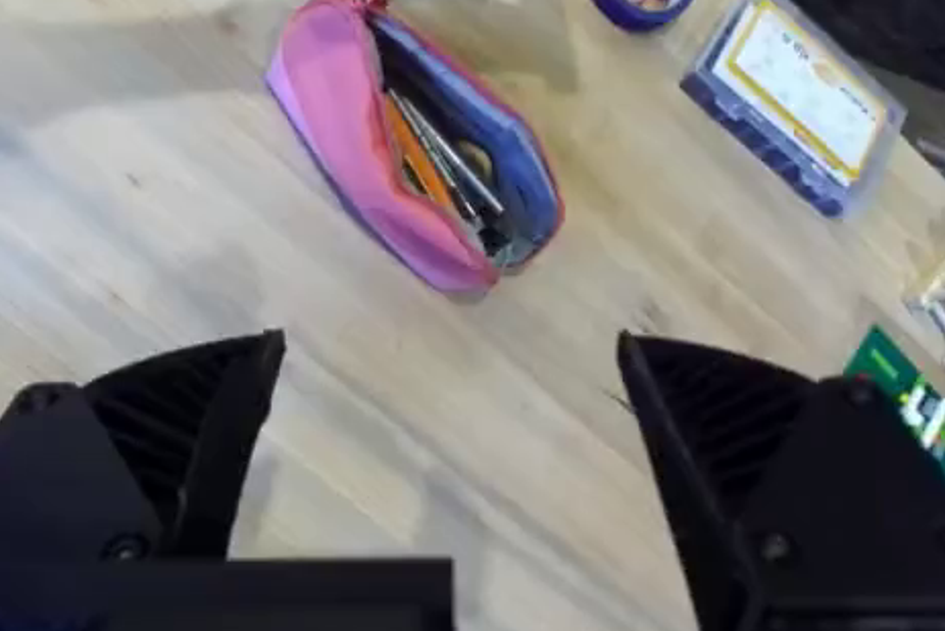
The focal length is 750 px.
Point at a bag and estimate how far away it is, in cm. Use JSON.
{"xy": [360, 76], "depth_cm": 45.3}
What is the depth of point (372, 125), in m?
0.45
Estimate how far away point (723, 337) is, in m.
0.61
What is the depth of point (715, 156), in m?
0.65
